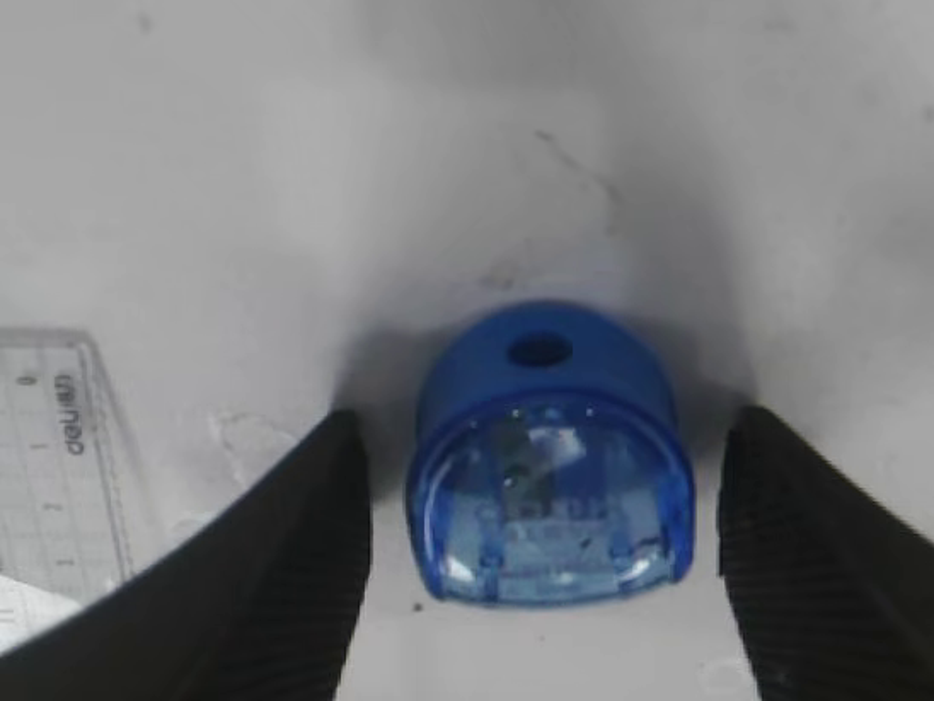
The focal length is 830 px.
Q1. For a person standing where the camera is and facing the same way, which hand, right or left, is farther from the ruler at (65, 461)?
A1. right

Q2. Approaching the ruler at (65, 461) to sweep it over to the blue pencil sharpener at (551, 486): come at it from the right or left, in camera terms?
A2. left

